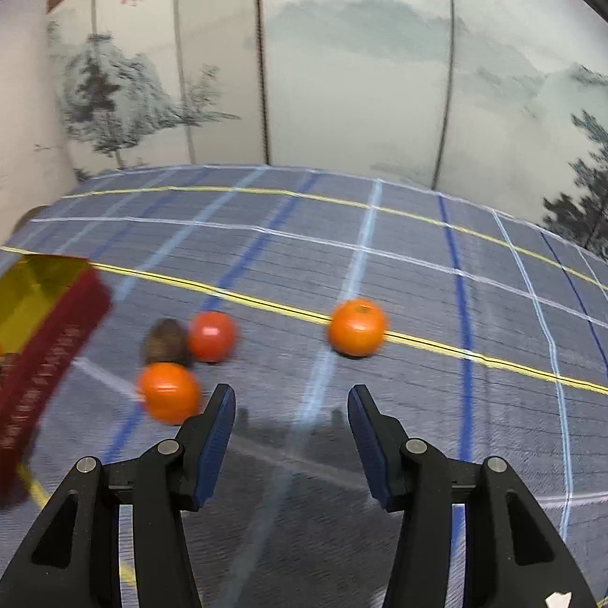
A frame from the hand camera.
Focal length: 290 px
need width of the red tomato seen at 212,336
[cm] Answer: 3.3 centimetres
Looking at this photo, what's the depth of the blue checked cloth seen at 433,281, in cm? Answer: 24.8 centimetres
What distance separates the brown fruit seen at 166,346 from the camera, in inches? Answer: 6.7 inches
